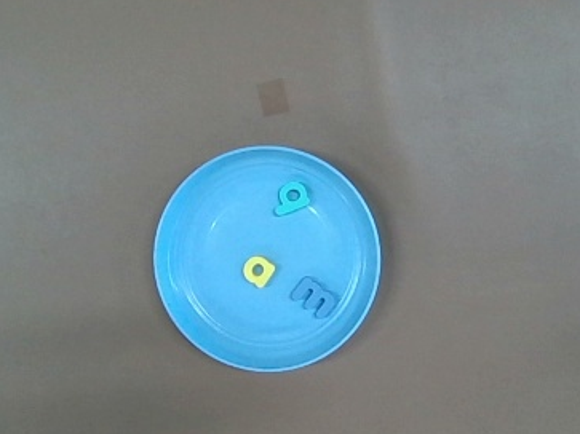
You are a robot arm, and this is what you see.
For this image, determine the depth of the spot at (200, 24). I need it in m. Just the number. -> 0.555
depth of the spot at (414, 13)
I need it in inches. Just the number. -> 21.5
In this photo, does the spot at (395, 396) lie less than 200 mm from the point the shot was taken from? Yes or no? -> no
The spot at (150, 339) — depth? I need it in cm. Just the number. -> 57.0
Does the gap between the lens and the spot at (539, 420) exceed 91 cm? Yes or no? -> no
